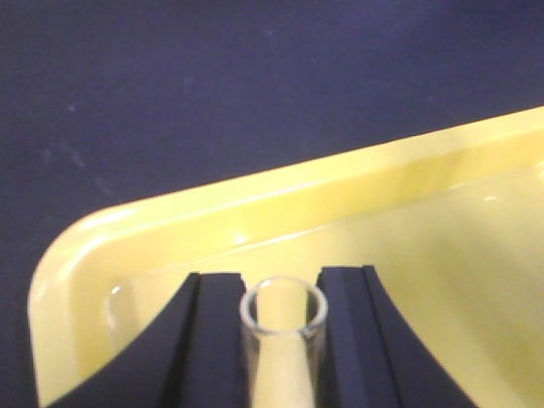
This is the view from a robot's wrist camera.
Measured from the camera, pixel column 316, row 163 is 247 mm away.
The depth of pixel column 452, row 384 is 75 mm.
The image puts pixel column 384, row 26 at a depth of 354 mm.
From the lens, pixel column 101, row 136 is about 272 mm away.
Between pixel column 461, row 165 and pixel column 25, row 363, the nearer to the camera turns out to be pixel column 25, row 363.
